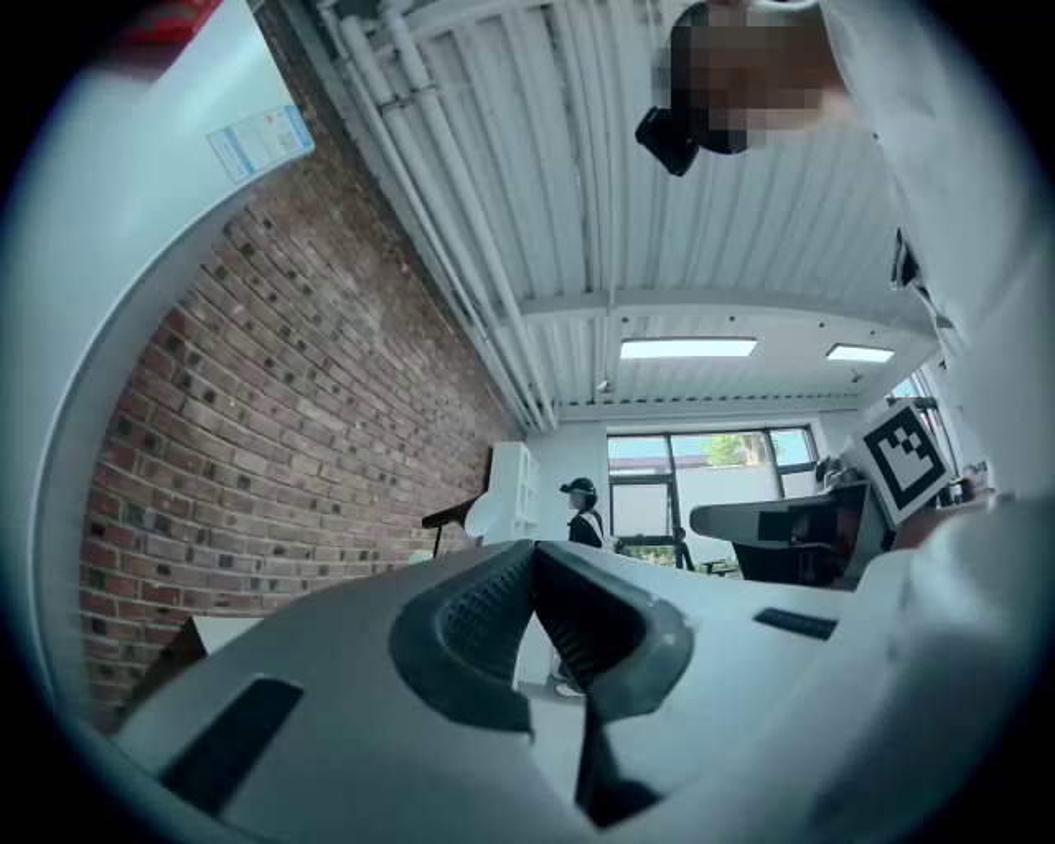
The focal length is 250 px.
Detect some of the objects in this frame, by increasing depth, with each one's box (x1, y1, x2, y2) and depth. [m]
1. rectangular ceiling light: [620, 338, 757, 359], 1.742 m
2. white shelf cabinet: [485, 442, 539, 544], 2.081 m

